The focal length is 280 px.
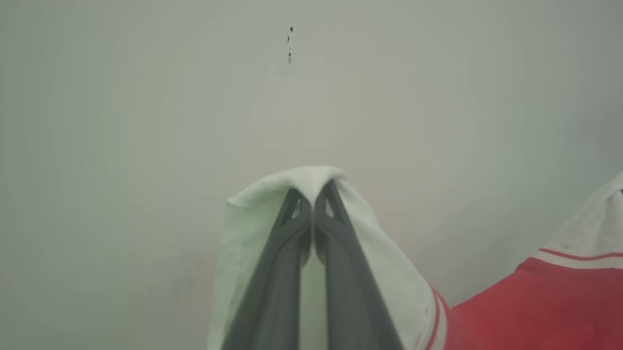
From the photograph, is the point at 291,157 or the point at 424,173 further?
the point at 424,173

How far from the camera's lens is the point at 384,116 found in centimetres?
34.9

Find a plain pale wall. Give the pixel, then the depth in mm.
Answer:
(301, 79), 307 mm

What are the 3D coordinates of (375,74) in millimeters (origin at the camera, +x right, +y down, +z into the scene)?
(78, -124, 334)

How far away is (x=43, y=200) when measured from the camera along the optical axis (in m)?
0.255

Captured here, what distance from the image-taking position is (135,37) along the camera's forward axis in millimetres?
251

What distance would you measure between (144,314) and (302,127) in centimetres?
26.6

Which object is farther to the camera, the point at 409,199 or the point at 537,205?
the point at 537,205

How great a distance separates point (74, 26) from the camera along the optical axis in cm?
23.4

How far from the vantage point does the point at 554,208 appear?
2.023 ft

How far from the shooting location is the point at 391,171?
367 millimetres

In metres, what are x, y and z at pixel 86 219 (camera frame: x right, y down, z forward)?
(-0.215, 0.042, 0.269)

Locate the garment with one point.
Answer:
(557, 318)

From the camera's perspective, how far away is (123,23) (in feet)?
0.806

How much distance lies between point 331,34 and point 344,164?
5.99 inches

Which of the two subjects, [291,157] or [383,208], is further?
[383,208]

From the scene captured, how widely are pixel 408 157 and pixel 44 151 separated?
1.280 feet

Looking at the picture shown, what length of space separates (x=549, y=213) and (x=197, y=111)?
75.6 centimetres

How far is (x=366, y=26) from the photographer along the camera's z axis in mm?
318
